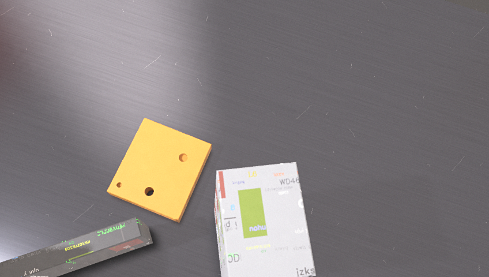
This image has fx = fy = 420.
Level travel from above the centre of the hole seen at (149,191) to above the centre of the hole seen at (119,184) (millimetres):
27
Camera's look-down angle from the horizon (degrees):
71
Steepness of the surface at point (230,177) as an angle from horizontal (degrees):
0
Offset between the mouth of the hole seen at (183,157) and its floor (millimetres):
4
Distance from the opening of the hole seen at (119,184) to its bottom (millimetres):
3
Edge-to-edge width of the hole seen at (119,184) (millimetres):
5
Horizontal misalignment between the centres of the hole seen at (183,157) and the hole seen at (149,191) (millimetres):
42
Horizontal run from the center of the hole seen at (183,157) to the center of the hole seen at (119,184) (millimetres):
60
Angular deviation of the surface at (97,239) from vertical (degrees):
90
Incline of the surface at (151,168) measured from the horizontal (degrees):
0
